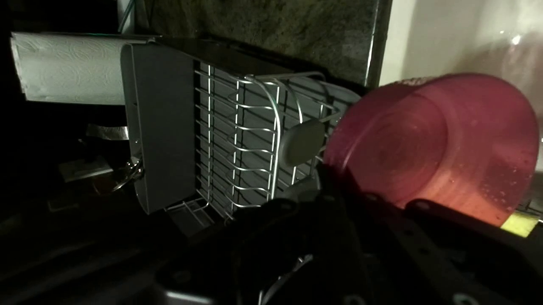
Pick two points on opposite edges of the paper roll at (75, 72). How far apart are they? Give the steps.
True size: about 13.2 cm
Endpoints: (74, 103), (78, 36)
Apparent size = sqrt((78 - 74)^2 + (103 - 36)^2) = 67 px
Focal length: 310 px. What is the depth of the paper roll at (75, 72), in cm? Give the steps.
Depth = focal length * true size / apparent size = 310 * 13.2 / 67 = 61.1 cm
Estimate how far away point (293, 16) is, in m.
0.41
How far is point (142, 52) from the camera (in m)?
0.47
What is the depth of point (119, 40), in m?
0.66
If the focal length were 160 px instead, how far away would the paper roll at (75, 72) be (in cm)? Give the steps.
Depth = focal length * true size / apparent size = 160 * 13.2 / 67 = 31.5 cm
